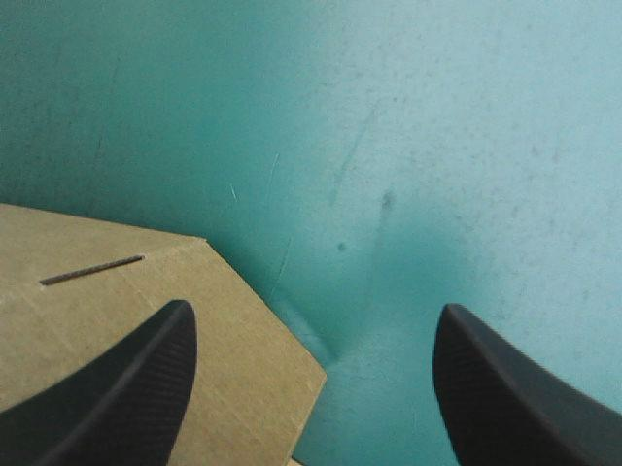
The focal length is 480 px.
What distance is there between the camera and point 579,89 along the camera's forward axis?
253 millimetres

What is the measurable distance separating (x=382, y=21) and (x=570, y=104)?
11.1 cm

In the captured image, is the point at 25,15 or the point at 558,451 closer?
the point at 558,451

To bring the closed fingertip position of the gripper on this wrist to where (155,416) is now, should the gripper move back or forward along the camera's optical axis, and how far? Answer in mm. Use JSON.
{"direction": "back", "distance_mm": 27}

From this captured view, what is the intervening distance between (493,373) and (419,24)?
0.757 ft

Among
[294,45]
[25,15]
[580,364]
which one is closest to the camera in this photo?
[580,364]

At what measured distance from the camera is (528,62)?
25.9 cm

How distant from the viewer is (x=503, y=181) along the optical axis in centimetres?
26.0

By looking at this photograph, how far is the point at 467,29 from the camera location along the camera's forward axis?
0.876 feet

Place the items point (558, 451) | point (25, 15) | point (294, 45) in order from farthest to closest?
point (25, 15) → point (294, 45) → point (558, 451)

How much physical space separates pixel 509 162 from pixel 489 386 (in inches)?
7.63

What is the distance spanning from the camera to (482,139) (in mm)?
263

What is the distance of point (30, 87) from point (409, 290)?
286mm

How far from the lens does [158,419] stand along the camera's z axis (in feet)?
0.32

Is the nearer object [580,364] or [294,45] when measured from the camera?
[580,364]

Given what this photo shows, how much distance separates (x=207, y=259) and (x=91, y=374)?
0.18 m

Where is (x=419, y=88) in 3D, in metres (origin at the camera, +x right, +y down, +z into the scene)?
(0.062, -0.069, 0.272)

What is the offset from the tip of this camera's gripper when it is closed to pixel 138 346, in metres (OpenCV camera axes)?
(-0.035, -0.006, -0.028)

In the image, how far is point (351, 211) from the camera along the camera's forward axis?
0.914ft

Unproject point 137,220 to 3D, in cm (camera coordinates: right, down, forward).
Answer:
(-11.1, 0.7, 31.0)

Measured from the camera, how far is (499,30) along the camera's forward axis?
0.863 feet

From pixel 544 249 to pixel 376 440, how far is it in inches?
5.47

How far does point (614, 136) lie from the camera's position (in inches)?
9.77

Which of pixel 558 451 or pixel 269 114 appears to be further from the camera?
pixel 269 114

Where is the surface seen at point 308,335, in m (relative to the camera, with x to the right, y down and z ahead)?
(-0.001, 0.074, 0.282)

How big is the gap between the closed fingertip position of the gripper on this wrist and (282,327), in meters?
0.16

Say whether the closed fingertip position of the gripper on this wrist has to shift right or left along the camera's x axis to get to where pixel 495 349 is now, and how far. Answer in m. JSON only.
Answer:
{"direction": "right", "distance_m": 0.035}
